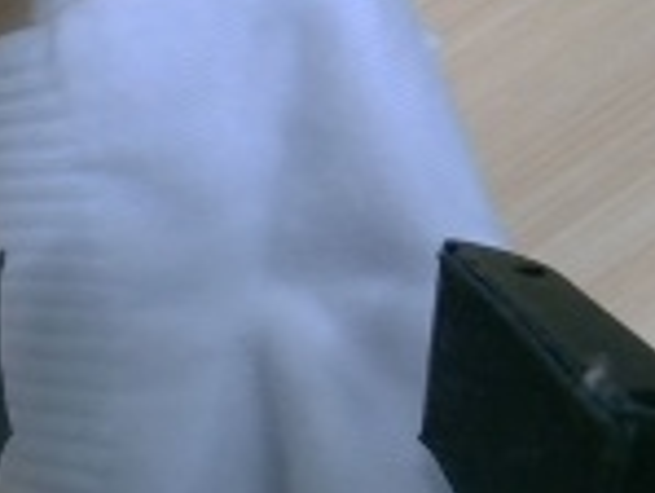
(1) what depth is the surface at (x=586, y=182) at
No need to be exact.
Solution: 0.19 metres or so.
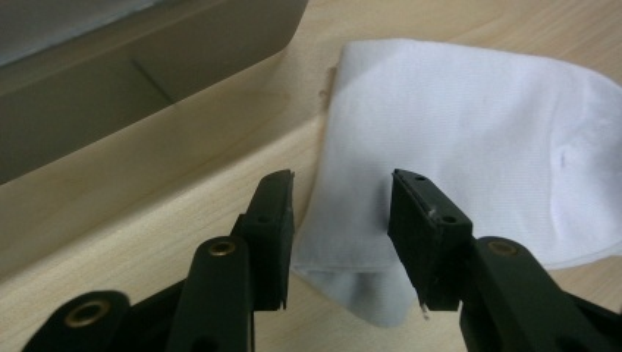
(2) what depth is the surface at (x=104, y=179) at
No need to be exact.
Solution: 0.11 metres or so.
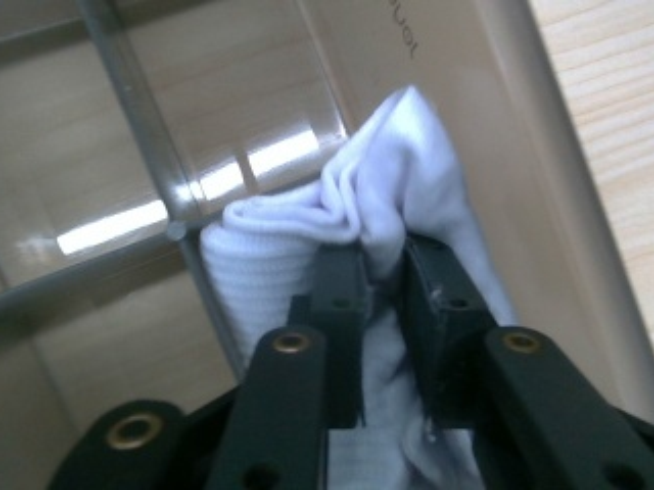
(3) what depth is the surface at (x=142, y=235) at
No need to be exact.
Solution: 0.14 metres or so.
